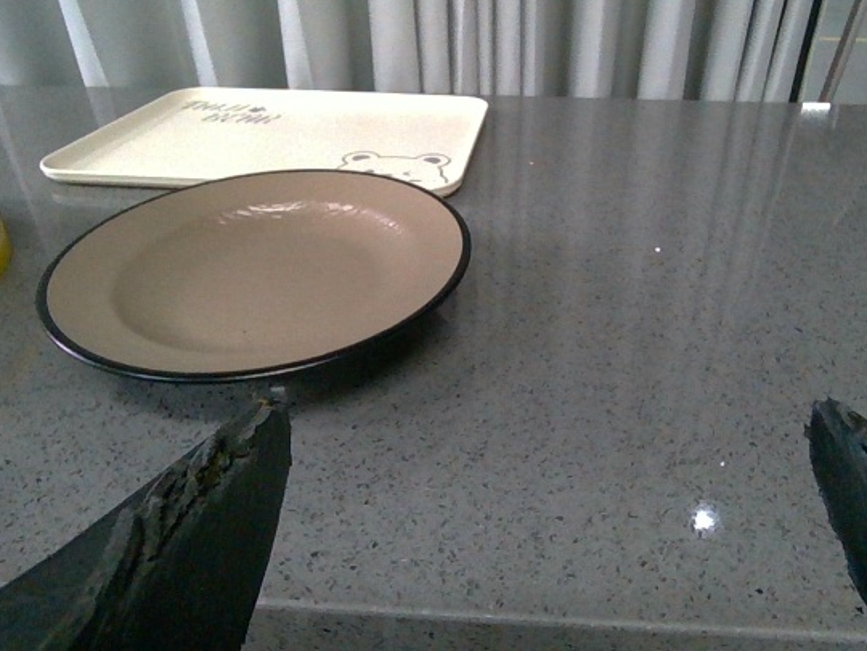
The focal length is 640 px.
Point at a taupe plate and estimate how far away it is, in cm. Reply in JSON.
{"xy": [252, 274], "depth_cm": 38.8}
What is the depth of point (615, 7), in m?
0.747
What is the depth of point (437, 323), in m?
0.377
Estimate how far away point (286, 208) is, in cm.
43.9
